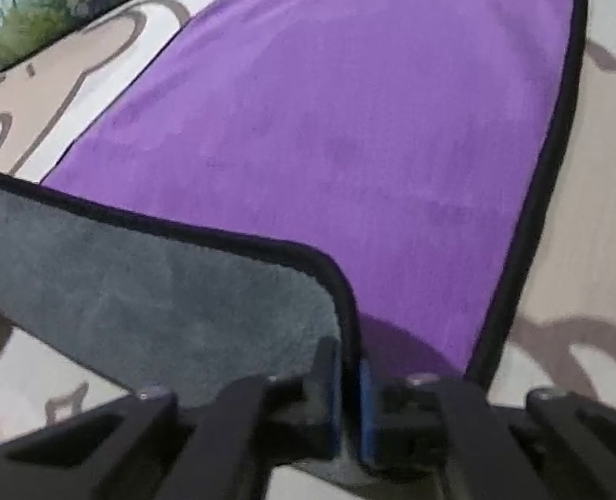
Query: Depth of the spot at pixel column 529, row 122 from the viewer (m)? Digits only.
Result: 0.251
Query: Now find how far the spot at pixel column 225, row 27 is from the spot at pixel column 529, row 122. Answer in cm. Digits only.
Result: 23.4
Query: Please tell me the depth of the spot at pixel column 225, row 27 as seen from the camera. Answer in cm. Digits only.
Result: 39.0
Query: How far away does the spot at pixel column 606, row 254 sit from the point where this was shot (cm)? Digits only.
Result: 20.3
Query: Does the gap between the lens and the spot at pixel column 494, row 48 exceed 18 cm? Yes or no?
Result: yes
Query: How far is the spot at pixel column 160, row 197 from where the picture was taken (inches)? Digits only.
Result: 11.8
